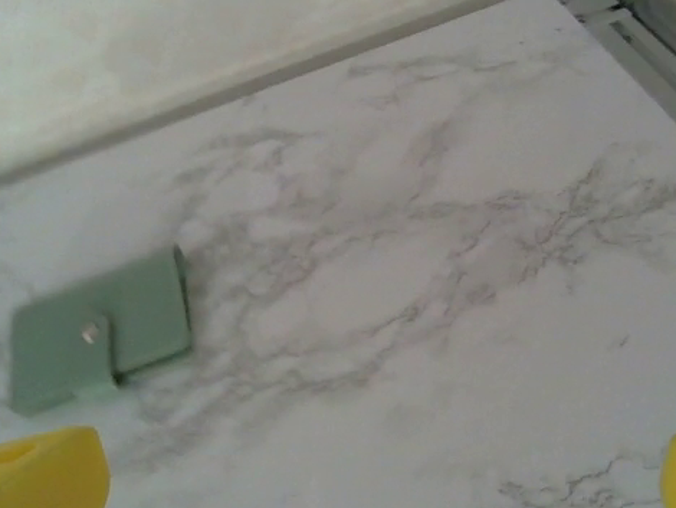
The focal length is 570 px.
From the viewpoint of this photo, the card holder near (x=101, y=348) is 32 cm away.
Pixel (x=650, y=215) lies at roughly 30 cm from the camera.
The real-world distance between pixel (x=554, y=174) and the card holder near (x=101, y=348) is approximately 28 cm.
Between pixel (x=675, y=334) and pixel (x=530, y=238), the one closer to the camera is pixel (x=675, y=334).
